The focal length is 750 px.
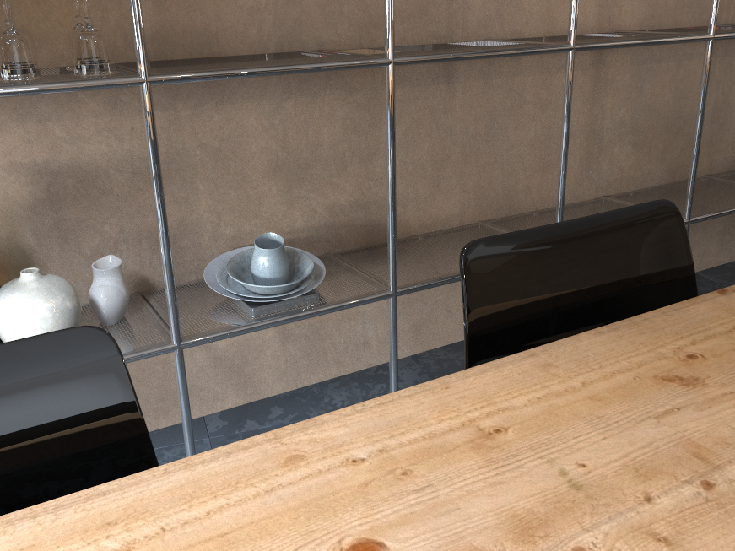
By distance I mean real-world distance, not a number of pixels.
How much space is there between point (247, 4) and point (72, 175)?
609mm

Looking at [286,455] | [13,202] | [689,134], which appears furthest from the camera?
[689,134]

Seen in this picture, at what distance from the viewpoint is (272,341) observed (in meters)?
2.21

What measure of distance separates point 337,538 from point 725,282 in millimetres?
2862

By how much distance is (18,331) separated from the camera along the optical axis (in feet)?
4.97

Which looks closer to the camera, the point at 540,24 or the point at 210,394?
the point at 210,394

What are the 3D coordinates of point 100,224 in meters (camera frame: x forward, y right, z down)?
(1.86, -0.66, -0.13)

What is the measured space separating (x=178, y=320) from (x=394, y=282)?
0.56m

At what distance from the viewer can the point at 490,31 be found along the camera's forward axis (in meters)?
2.28

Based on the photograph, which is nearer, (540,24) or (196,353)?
(196,353)

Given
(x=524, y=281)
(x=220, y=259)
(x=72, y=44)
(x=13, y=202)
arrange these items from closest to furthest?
1. (x=524, y=281)
2. (x=72, y=44)
3. (x=13, y=202)
4. (x=220, y=259)

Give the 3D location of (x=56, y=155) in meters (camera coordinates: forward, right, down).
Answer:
(1.76, -0.73, -0.28)

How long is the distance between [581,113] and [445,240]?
2.36ft

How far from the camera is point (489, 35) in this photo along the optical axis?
2.28 m

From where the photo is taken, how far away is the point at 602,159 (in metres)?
2.68

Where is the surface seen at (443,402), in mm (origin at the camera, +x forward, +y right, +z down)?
(799, 81, 136)

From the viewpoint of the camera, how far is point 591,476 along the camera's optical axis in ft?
2.21

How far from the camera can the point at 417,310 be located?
2.46 m

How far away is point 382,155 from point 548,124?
2.14 ft

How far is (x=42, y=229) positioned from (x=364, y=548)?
1.47 meters

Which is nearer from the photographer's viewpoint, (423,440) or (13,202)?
(423,440)

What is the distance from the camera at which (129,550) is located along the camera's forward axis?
1.95 ft

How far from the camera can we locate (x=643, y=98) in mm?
2696
